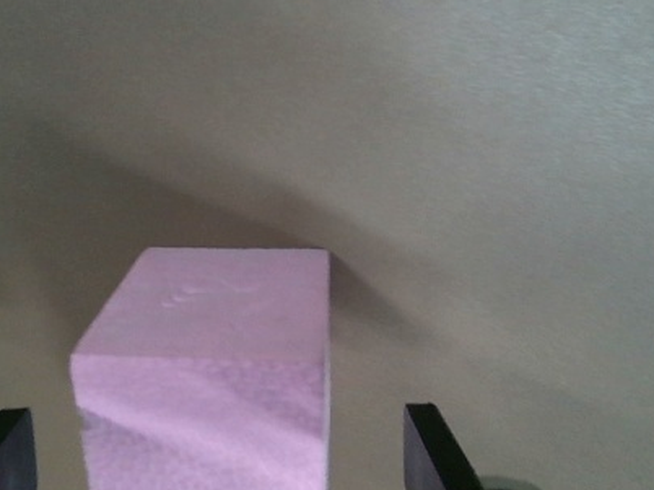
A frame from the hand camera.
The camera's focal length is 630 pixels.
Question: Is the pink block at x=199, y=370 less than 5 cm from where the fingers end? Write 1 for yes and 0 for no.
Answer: 1

